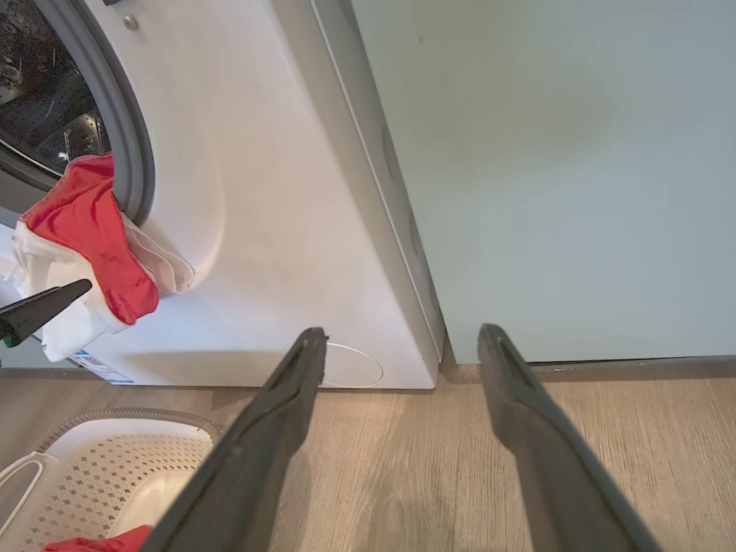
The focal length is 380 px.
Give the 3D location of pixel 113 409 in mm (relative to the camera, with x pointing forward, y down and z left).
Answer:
(453, 158, 299)

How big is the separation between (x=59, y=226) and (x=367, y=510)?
437 mm

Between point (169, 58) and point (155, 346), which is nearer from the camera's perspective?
point (169, 58)

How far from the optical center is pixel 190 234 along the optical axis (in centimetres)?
35.6

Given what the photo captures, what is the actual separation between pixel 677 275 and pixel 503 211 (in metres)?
0.15

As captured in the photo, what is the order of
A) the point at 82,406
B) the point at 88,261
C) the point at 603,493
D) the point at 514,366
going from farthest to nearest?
the point at 82,406
the point at 88,261
the point at 514,366
the point at 603,493

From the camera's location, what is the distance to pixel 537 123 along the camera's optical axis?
0.20 metres

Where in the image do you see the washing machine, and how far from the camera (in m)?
(252, 192), 0.281 m

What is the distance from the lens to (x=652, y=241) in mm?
246

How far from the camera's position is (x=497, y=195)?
9.57 inches

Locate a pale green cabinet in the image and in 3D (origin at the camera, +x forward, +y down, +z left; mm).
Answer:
(636, 169), at (210, -65, -163)

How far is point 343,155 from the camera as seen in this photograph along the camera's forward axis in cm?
24.6

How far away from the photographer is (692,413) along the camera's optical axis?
378 millimetres

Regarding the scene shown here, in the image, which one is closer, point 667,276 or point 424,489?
point 667,276

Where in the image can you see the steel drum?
(8,77)

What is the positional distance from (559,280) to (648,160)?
0.370 ft

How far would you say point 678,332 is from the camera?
31.2 cm

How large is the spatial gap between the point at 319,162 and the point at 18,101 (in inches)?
19.74

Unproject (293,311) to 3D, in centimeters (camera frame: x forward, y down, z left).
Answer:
(39.3, 3.8, 7.6)

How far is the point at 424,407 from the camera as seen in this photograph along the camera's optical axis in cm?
48.6
